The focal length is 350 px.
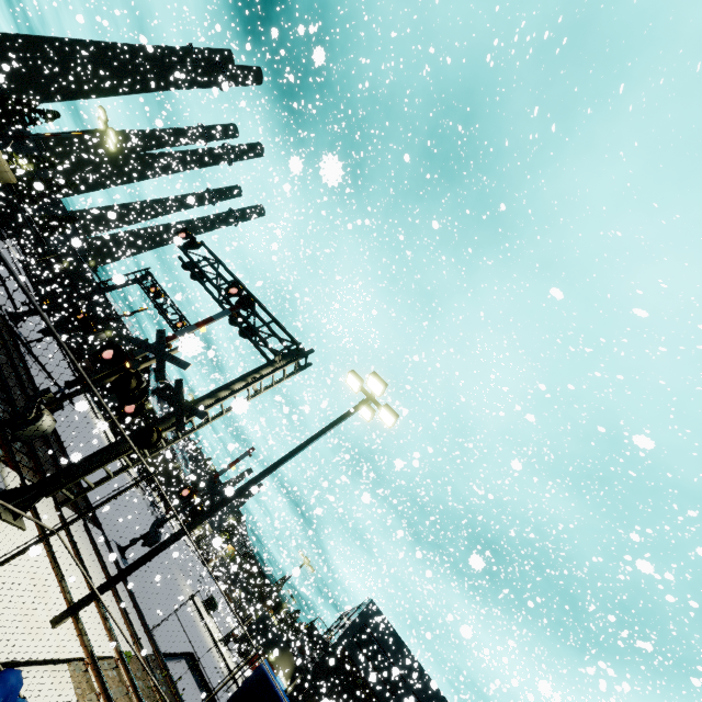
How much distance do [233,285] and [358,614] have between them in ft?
148

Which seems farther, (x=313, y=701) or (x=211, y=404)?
(x=313, y=701)

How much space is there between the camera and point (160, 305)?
87.4 feet

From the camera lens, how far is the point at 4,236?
289 centimetres

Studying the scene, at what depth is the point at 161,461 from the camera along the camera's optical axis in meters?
49.2

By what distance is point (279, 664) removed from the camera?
145 ft

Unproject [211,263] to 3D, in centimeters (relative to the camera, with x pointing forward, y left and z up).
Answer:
(1476, 588, 367)

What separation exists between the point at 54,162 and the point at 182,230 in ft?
314

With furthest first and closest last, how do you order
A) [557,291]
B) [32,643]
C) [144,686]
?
[144,686]
[32,643]
[557,291]

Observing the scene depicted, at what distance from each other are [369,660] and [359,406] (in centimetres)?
4316

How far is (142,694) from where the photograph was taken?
9.36 metres

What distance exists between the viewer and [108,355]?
9.73 m

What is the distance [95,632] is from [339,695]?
4121cm

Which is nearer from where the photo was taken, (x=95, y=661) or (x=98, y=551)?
(x=95, y=661)

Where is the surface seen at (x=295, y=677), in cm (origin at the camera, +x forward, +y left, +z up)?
(4362, 688, -4056)

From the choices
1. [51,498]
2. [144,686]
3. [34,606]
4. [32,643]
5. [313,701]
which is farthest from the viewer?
[313,701]

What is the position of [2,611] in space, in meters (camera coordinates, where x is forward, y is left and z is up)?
(6.27, 6.22, -4.65)

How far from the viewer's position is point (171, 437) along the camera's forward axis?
187 feet

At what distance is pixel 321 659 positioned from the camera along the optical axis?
3903cm

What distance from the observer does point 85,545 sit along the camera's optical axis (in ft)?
40.3

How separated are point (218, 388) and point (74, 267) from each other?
215 feet

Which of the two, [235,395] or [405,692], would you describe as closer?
[235,395]

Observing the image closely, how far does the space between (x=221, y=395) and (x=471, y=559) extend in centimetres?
940
